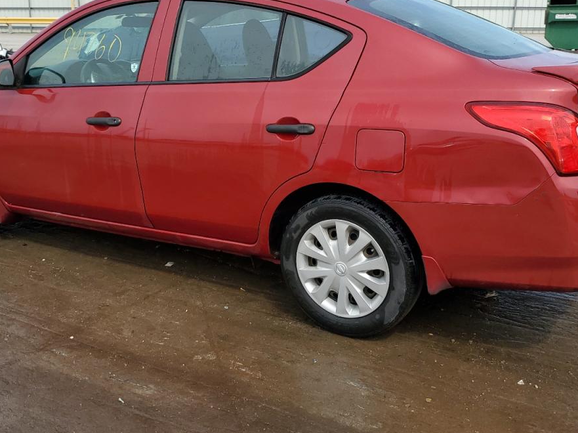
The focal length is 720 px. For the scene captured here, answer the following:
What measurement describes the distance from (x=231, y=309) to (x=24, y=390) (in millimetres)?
1189

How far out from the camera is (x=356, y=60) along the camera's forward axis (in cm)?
331

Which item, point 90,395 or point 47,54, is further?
point 47,54

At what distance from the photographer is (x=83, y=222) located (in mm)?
4382

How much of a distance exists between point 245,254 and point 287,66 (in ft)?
3.36

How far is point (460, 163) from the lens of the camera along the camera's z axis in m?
3.03

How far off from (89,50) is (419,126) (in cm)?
216

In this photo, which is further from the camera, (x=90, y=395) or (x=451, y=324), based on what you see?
(x=451, y=324)

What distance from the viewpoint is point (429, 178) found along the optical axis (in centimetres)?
311

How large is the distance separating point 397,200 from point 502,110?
587 millimetres

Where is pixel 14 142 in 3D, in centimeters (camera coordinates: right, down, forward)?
(-172, -47, 443)

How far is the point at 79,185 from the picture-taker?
13.9ft

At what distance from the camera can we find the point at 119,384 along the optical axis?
3169 mm

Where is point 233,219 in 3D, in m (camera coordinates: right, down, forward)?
(-0.29, 0.01, 3.72)

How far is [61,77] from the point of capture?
4.28 m

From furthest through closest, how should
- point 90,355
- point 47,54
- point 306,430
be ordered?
1. point 47,54
2. point 90,355
3. point 306,430

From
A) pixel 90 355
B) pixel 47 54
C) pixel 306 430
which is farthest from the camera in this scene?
pixel 47 54

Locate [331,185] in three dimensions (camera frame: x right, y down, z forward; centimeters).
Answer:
(20, -15, 340)

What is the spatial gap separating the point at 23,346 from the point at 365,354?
1.65m

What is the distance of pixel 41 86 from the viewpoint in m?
4.34

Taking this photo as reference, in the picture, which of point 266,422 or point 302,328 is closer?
point 266,422

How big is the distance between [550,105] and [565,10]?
524 inches

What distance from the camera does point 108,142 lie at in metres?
3.99
